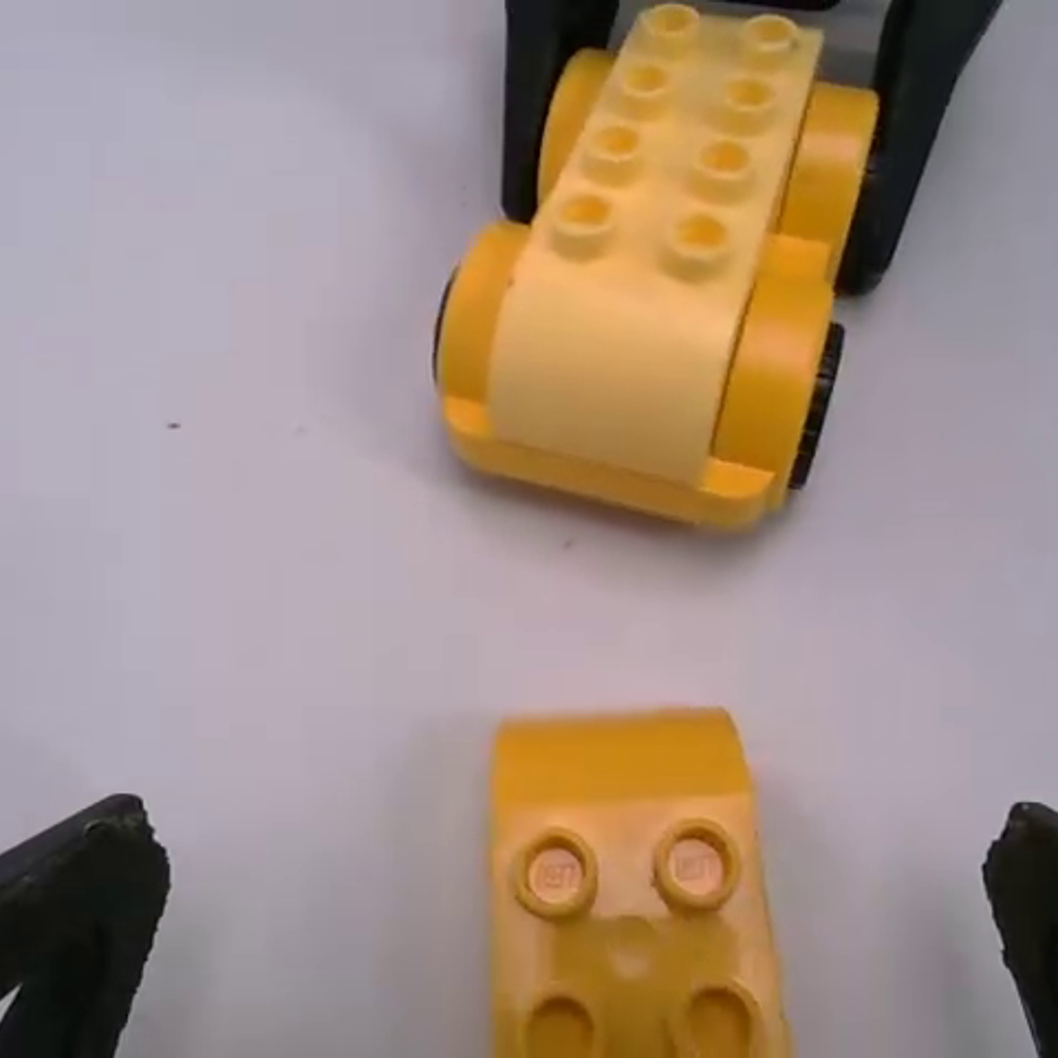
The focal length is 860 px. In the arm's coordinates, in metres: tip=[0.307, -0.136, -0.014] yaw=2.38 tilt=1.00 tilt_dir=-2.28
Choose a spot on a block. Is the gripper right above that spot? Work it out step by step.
Block: pixel (627, 951)
Going straight down, the gripper lands at: (574, 855)
Gap right in the picture ≈ 0.005 m
Gap up in the picture ≈ -0.010 m
Picture right, in the arm's axes = (cos(yaw), sin(yaw)) = (cos(2.38), sin(2.38)) = (-0.724, 0.690)
Picture up, in the arm's axes = (-sin(yaw), cos(yaw)) = (-0.690, -0.724)
Move = gap right × picture right + gap up × picture up = 0.005 × (-0.724, 0.690) + (-0.010) × (-0.690, -0.724) = (0.003, 0.011) m
New position = tip + move = (0.307, -0.136) + (0.003, 0.011) = (0.310, -0.125) m
Distance to move = √(0.003² + 0.011²) = 0.011 m
Lined up (within 0.02 m)? 0.011 < 0.02, so yes
